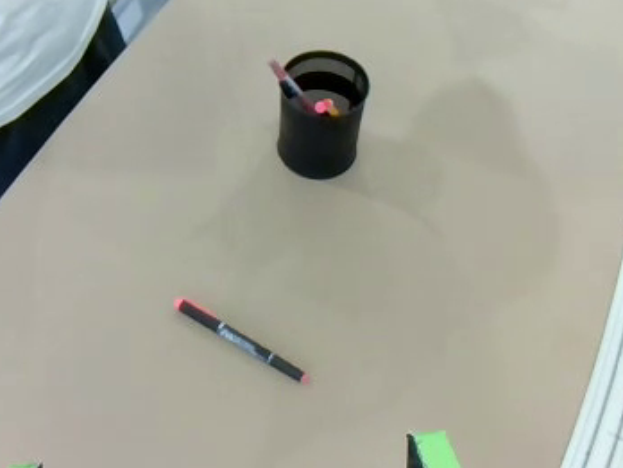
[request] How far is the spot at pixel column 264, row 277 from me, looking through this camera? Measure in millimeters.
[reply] approx. 601 mm
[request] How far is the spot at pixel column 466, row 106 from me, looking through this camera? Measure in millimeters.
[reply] approx. 720 mm
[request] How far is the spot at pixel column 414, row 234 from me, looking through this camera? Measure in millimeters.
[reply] approx. 636 mm
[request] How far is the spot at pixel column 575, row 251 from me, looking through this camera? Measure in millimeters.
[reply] approx. 641 mm
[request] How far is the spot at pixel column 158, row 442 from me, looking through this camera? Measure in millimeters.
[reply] approx. 519 mm
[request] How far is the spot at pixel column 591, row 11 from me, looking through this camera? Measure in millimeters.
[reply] approx. 830 mm
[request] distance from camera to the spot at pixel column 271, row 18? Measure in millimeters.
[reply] approx. 767 mm
